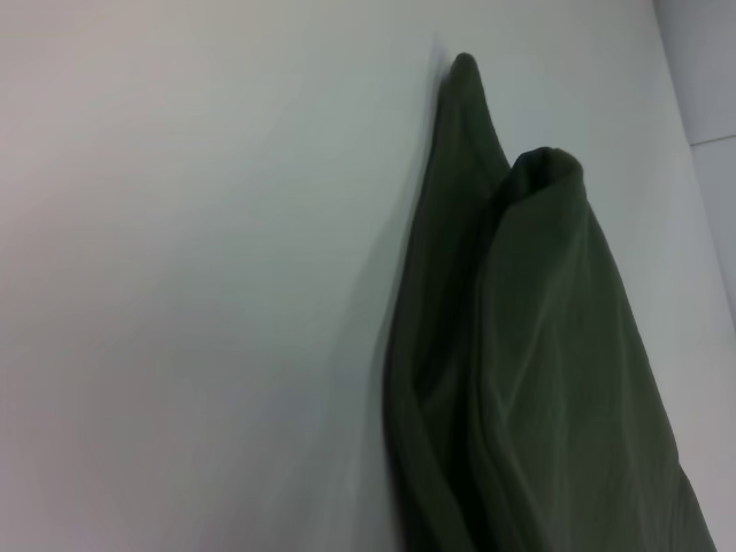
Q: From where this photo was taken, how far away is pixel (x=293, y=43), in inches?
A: 7.2 in
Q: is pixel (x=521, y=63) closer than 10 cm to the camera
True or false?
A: false
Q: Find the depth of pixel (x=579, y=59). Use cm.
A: 46.0 cm
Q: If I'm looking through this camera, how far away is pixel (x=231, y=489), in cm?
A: 14.2 cm
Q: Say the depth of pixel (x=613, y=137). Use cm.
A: 52.0 cm
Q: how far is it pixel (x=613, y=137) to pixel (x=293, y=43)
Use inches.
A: 15.6 in
